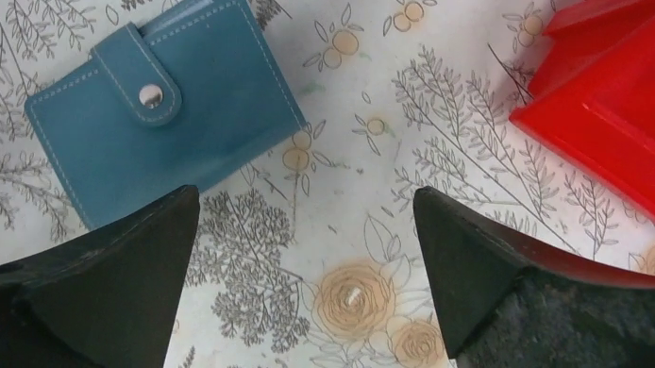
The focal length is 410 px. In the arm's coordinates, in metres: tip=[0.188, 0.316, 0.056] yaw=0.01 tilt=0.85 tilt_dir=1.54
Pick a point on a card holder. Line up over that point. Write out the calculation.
Card holder: pixel (175, 106)
Spot straight below the gripper: (302, 180)
Error right in the picture ≈ -0.053 m
Error up in the picture ≈ 0.034 m
Picture right, in the arm's axes = (cos(yaw), sin(yaw)) = (cos(0.01), sin(0.01)) = (1.000, 0.010)
Picture up, in the arm's axes = (-sin(yaw), cos(yaw)) = (-0.010, 1.000)
Move = error right × picture right + error up × picture up = -0.053 × (1.000, 0.010) + 0.034 × (-0.010, 1.000) = (-0.053, 0.033) m
Goal = tip + move = (0.188, 0.316) + (-0.053, 0.033) = (0.135, 0.349) m
Length of the move = √((-0.053)² + 0.033²) = 0.062 m
Lined up before the move (within 0.02 m)? 0.062 ≥ 0.02, so no
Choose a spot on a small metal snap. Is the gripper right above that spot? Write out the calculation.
Small metal snap: pixel (149, 92)
Spot straight below the gripper: (302, 180)
Error right in the picture ≈ -0.063 m
Error up in the picture ≈ 0.040 m
Picture right, in the arm's axes = (cos(yaw), sin(yaw)) = (cos(0.01), sin(0.01)) = (1.000, 0.010)
Picture up, in the arm's axes = (-sin(yaw), cos(yaw)) = (-0.010, 1.000)
Move = error right × picture right + error up × picture up = -0.063 × (1.000, 0.010) + 0.040 × (-0.010, 1.000) = (-0.063, 0.039) m
Goal = tip + move = (0.188, 0.316) + (-0.063, 0.039) = (0.125, 0.355) m
Length of the move = √((-0.063)² + 0.039²) = 0.074 m
Lined up (within 0.02 m)? 0.074 ≥ 0.02, so no
